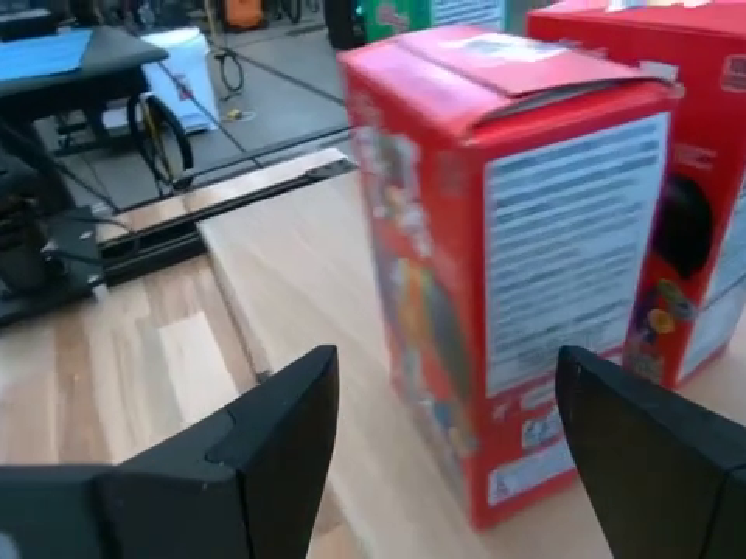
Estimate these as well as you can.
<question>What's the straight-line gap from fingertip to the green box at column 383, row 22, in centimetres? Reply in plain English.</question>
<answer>That's about 20.9 centimeters.</answer>
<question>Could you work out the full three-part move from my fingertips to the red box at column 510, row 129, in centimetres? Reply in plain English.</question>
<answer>You'd move 0.7 centimeters right, 5.0 centimeters up and 1.1 centimeters back.</answer>
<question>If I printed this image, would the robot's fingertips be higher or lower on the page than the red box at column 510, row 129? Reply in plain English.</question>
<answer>The robot's fingertips are lower in the image.</answer>
